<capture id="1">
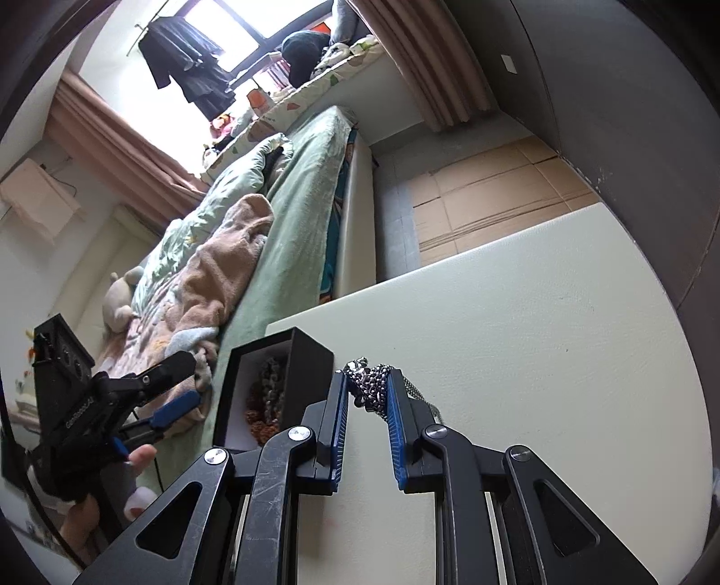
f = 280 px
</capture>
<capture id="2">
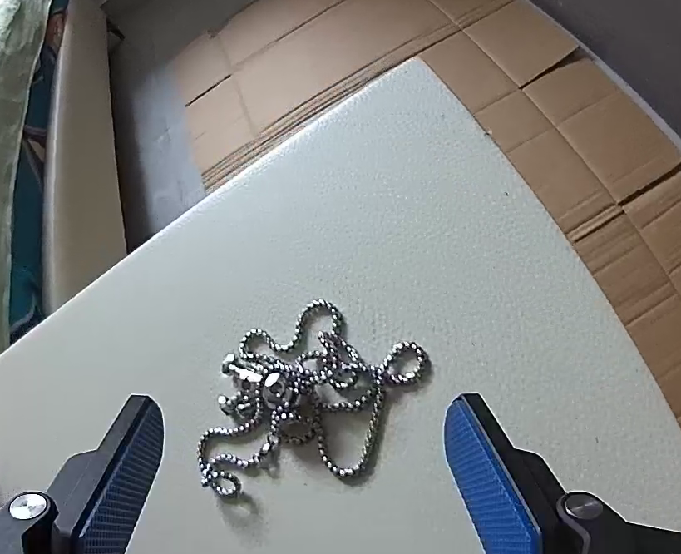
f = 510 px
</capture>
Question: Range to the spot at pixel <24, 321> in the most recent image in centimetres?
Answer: around 49.8 cm

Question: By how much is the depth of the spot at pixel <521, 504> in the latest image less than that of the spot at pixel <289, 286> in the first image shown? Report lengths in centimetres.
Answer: 38.2 cm

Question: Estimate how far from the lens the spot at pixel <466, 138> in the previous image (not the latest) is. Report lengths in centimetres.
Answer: around 115.8 cm

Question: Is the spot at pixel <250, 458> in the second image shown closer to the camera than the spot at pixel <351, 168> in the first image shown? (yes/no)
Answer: yes

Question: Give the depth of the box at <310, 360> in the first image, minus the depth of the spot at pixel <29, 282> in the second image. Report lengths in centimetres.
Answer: -29.3 cm

